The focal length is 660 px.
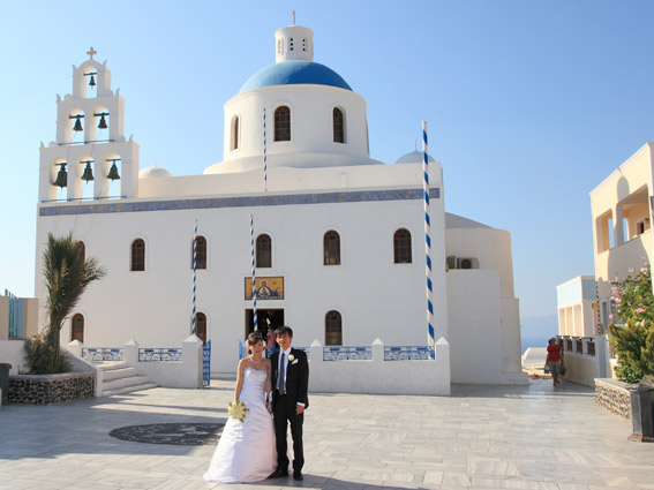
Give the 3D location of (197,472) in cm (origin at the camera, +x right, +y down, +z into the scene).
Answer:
(-125, 219, 639)

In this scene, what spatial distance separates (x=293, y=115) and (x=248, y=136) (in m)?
1.59

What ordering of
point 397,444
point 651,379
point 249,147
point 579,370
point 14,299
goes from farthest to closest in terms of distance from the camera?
point 249,147 > point 579,370 > point 14,299 > point 651,379 > point 397,444

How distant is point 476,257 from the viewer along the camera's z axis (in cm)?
2086

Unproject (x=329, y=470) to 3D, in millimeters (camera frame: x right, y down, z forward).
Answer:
(22, 2216, 6488)

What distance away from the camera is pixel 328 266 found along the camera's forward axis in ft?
57.9

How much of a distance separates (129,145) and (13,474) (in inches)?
552

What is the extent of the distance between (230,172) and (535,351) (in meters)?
22.1

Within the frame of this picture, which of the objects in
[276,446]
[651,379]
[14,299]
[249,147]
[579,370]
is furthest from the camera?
[249,147]

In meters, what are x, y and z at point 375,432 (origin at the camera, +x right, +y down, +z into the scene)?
(0.65, 2.53, 8.90)

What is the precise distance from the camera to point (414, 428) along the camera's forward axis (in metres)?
9.36

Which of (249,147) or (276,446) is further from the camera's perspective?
(249,147)

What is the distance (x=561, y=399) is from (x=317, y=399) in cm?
497

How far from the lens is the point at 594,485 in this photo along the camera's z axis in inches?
232

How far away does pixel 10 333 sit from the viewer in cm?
1400

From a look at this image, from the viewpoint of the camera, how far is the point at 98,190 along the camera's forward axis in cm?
1924

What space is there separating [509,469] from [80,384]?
891 cm

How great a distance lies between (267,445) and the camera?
6109 mm

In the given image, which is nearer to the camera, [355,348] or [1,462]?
[1,462]

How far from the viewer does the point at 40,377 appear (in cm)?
1184

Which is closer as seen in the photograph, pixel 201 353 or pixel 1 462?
pixel 1 462

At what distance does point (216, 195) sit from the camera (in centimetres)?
1835

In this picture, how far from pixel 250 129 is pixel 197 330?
22.3 feet
